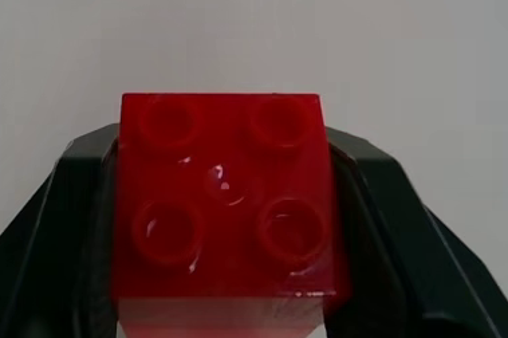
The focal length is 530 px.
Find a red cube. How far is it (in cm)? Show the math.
Position in the image: (229, 258)
Edges: (115, 219), (338, 219)
Size in the image = 338 - 115 = 223 px
Physical size ~ 3.1 cm
Depth = focal length * physical size / size in the image = 530 * 3.1 / 223 = 7.4 cm
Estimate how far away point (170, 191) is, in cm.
7.5
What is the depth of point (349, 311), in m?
0.071
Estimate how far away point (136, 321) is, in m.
0.082
